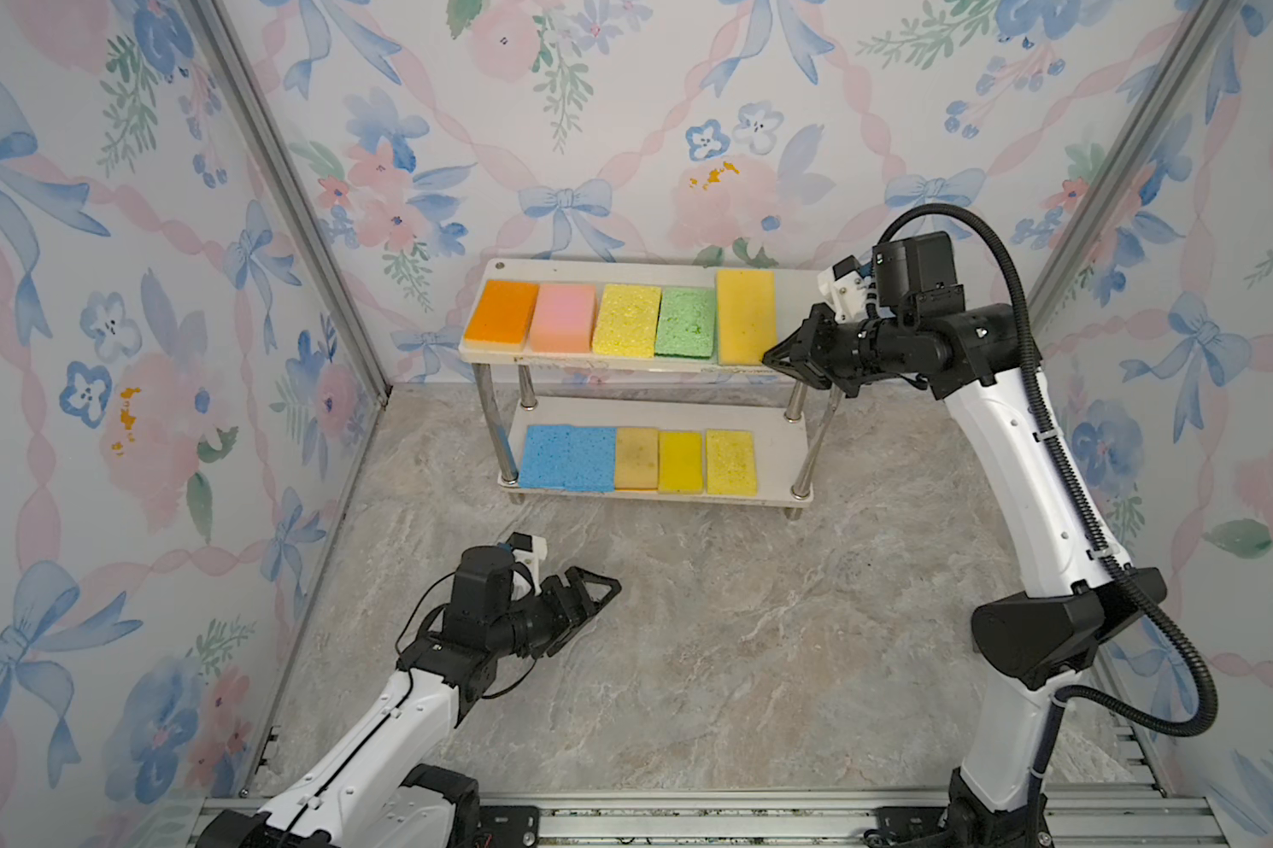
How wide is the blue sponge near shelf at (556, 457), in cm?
11.7
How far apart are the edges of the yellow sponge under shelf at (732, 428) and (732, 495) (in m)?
0.126
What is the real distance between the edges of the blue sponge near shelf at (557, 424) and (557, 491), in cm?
12.0
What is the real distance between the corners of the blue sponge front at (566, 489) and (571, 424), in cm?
12.3
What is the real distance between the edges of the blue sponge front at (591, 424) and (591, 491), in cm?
12.3
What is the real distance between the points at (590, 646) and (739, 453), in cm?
37.9
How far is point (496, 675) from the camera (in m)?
0.665
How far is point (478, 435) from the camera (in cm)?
115.9
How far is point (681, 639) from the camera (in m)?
0.919
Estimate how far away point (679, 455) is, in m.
1.027
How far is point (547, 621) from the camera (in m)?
0.735
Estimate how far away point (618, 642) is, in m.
0.915
